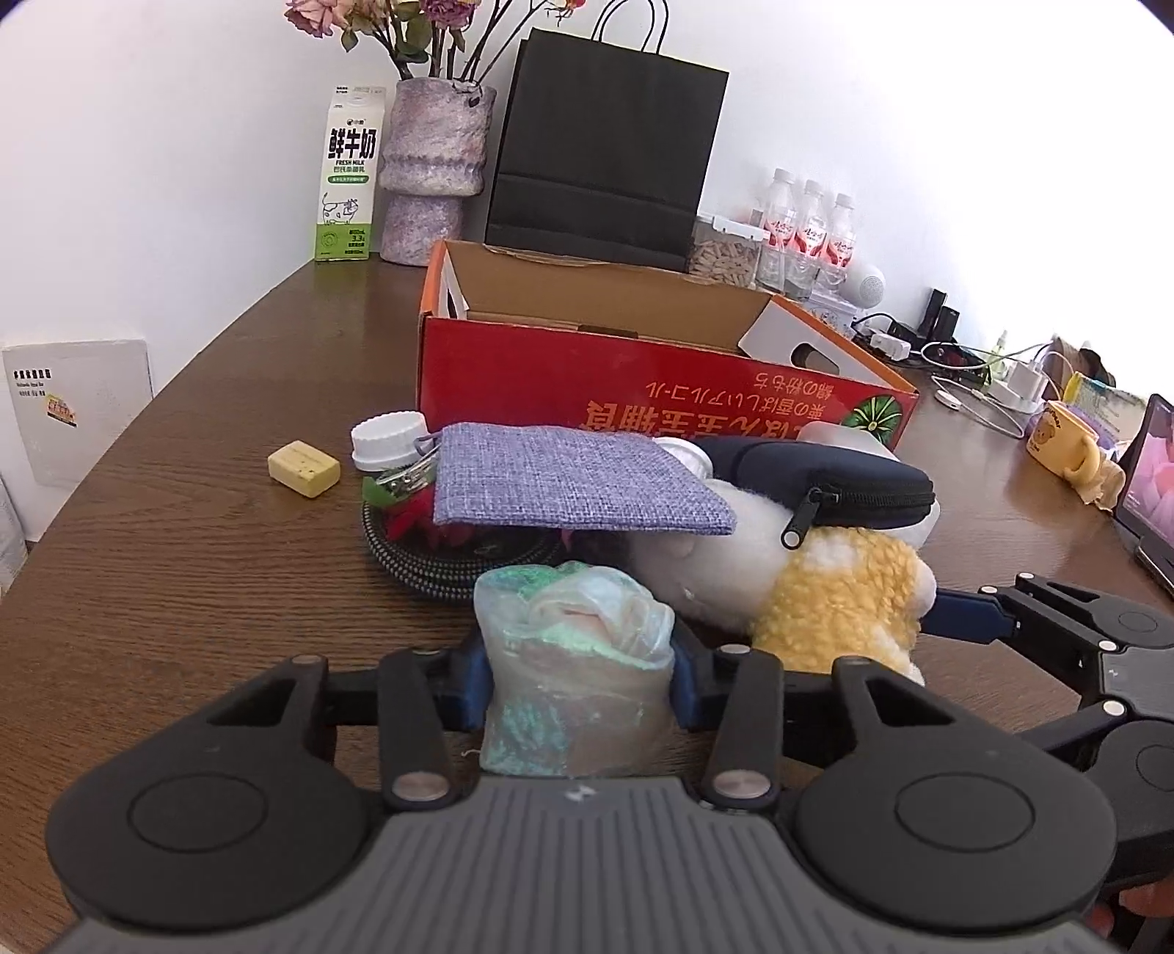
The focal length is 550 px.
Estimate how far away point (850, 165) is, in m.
0.706
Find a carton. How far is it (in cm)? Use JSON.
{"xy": [356, 107], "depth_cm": 50.3}
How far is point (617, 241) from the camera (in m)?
0.641
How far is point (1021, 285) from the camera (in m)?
0.860
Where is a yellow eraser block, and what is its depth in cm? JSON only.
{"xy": [299, 465], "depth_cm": 23.1}
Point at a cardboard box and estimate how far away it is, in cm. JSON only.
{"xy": [523, 339], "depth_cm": 25.7}
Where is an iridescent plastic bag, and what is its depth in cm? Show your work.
Location: (577, 641)
Endpoints: (493, 672), (672, 665)
Size in the image = sqrt((672 - 493)^2 + (672 - 665)^2) = 179 px
True size ≈ 3.9 cm
Depth = focal length * true size / size in the image = 550 * 3.9 / 179 = 12.0 cm
